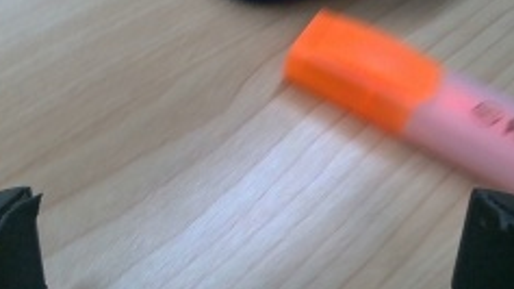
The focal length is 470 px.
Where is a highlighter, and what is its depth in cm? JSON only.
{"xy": [478, 129], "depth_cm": 12.6}
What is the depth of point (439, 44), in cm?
15.6
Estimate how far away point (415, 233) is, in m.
0.126
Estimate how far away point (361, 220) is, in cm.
12.7
